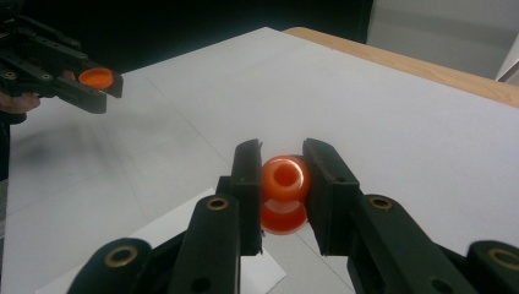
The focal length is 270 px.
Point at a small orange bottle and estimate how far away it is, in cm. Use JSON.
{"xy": [285, 186], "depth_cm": 9.1}
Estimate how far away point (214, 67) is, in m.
0.46
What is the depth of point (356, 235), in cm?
7.1
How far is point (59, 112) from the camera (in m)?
0.39
